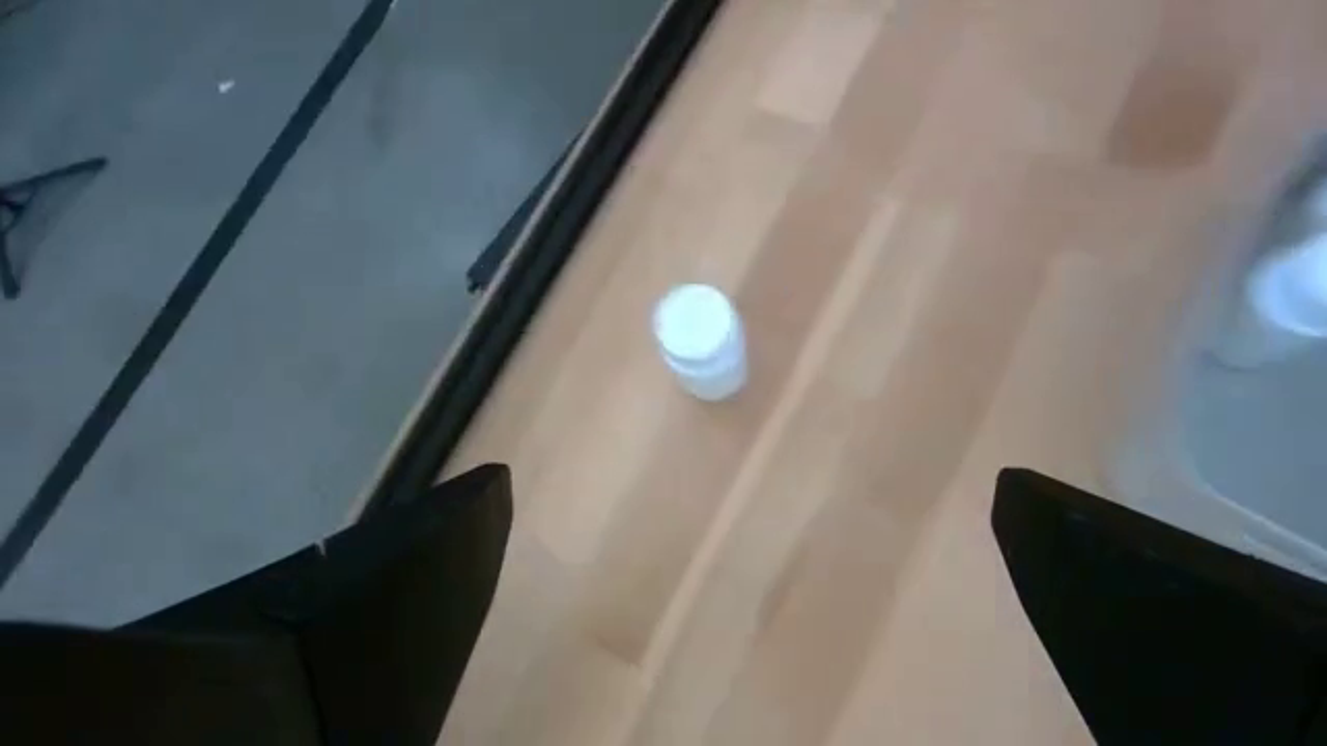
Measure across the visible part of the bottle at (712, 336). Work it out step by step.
Real span ≈ 3.7 cm
Endpoints: (667, 359), (741, 322)
Apparent span = √((741 - 667)² + (359 - 322)²) = 83 px
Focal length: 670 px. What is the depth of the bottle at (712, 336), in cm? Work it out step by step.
Distance from the camera = focal length × real span / apparent span = 670 × 3.7 / 83 = 29.9 cm
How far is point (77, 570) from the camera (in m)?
1.404
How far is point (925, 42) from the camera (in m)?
0.402
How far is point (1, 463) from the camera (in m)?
1.515
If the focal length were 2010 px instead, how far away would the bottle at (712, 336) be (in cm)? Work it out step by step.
Distance from the camera = focal length × real span / apparent span = 2010 × 3.7 / 83 = 89.6 cm
